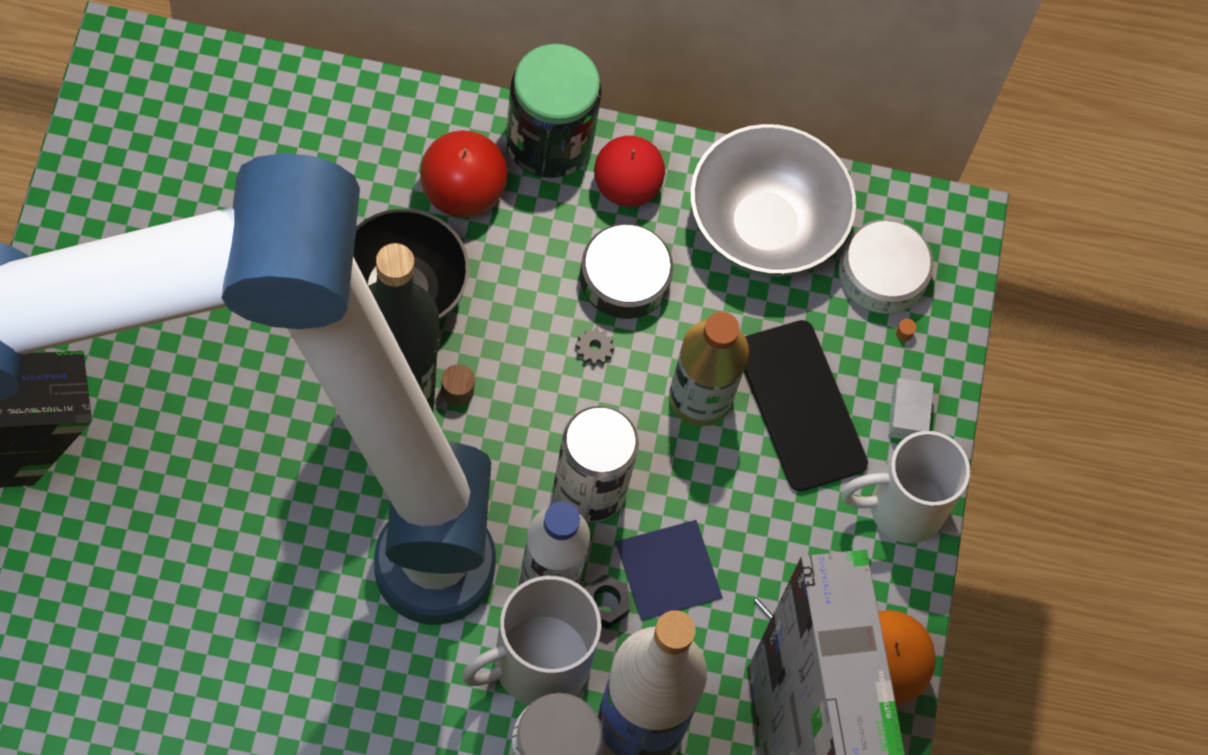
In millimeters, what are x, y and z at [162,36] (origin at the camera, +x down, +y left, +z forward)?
(-327, 422, 2430)

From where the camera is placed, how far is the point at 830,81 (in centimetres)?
277.9

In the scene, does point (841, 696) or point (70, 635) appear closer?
point (841, 696)

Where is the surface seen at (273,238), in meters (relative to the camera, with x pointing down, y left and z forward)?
(-0.088, 0.210, 1.608)

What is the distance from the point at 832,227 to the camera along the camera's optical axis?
7.827 feet

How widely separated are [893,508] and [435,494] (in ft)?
1.50

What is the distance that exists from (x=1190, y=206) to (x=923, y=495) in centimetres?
108.8

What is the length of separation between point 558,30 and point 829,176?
0.51 m

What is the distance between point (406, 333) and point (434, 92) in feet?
1.34

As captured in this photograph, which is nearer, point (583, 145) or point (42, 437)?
point (42, 437)

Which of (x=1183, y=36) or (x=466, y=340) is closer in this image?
(x=466, y=340)

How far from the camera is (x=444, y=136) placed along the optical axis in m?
2.34

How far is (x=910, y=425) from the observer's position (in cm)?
231.0

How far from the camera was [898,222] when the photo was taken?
238.1 centimetres

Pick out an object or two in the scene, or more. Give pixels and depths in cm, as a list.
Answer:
- can [885,266]: 235.9 cm
- cylinder [458,385]: 228.6 cm

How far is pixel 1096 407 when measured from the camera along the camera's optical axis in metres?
3.12

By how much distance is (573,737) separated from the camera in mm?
2071

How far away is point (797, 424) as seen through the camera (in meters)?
2.32
